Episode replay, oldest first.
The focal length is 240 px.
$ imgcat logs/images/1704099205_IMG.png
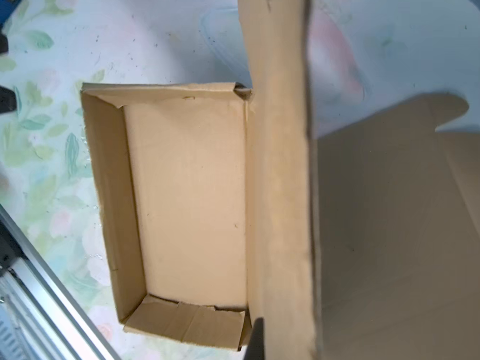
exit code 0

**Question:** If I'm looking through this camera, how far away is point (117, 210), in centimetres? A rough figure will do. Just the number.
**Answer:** 31

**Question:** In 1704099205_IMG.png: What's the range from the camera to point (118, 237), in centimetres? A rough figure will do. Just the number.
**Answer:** 32

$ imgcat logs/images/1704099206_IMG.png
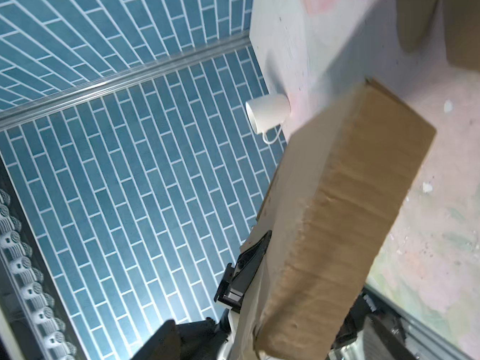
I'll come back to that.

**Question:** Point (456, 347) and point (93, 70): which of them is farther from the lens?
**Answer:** point (93, 70)

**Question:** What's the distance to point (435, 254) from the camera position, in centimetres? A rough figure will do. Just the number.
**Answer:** 29

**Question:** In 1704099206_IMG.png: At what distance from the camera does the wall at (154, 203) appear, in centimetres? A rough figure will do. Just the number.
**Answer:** 82

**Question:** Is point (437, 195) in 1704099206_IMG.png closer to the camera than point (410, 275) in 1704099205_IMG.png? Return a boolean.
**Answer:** true

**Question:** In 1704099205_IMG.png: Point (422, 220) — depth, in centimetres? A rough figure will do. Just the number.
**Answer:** 31

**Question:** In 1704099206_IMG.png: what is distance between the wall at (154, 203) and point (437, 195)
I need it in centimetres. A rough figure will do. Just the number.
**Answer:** 76

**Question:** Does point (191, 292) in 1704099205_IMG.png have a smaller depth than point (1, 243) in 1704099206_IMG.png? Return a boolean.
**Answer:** true

